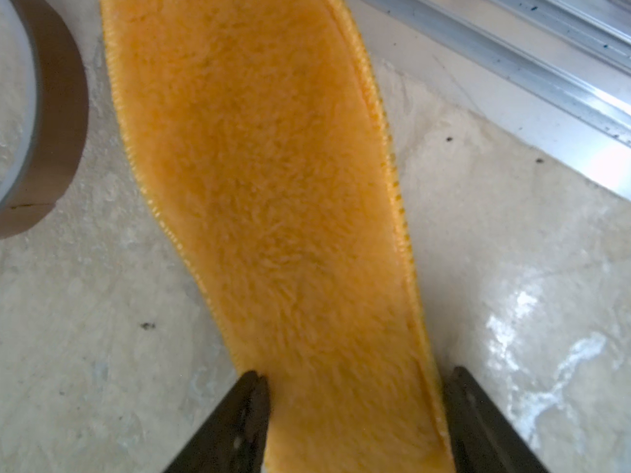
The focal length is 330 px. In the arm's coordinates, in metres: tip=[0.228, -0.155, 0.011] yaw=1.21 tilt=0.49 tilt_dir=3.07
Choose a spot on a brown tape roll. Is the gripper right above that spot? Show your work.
Brown tape roll: pixel (59, 113)
Going straight down, the gripper lands at: (354, 388)
Offset right in the image ~ -0.095 m
Offset up in the image ~ 0.075 m
Image right, in the arm's axes = (cos(yaw), sin(yaw)) = (cos(1.21), sin(1.21)) = (0.353, 0.936)
Image up, in the arm's axes = (-sin(yaw), cos(yaw)) = (-0.936, 0.353)
Move = offset right * image right + offset up * image up = -0.095 * (0.353, 0.936) + 0.075 * (-0.936, 0.353) = (-0.104, -0.062) m
New position = tip + move = (0.228, -0.155) + (-0.104, -0.062) = (0.124, -0.217) m
Distance to move = sqrt((-0.104)**2 + (-0.062)**2) = 0.121 m
Lined up (within 0.02 m)? 0.121 >= 0.02, so no
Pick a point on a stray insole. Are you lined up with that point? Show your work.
Stray insole: pixel (252, 137)
Going straight down, the gripper lands at: (354, 388)
Offset right in the image ~ -0.031 m
Offset up in the image ~ 0.067 m
Image right, in the arm's axes = (cos(yaw), sin(yaw)) = (cos(1.21), sin(1.21)) = (0.353, 0.936)
Image up, in the arm's axes = (-sin(yaw), cos(yaw)) = (-0.936, 0.353)
Move = offset right * image right + offset up * image up = -0.031 * (0.353, 0.936) + 0.067 * (-0.936, 0.353) = (-0.074, -0.005) m
New position = tip + move = (0.228, -0.155) + (-0.074, -0.005) = (0.154, -0.160) m
Distance to move = sqrt((-0.074)**2 + (-0.005)**2) = 0.074 m
Lined up (within 0.02 m)? 0.074 >= 0.02, so no
